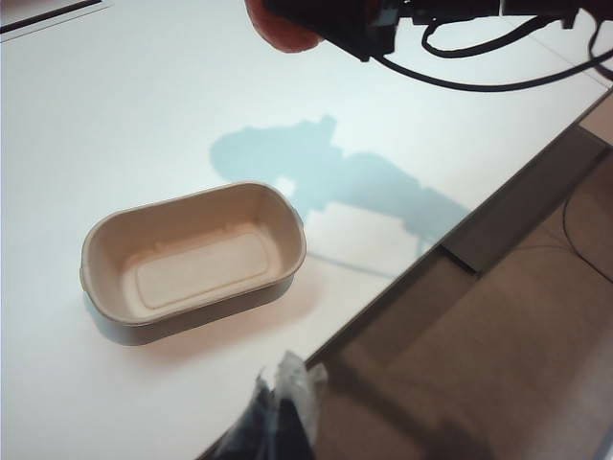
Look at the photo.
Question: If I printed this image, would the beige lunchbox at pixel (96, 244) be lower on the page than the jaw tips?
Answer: No.

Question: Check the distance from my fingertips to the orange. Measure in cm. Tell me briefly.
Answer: It's 29.3 centimeters.

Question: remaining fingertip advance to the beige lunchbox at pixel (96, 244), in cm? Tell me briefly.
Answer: Still 26.2 centimeters.

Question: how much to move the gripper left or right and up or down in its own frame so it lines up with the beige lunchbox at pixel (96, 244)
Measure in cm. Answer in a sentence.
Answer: The gripper should go 18.4 centimeters to the left and 11.6 centimeters down.

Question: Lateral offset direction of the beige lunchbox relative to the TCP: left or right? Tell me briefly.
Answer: Looks like left.

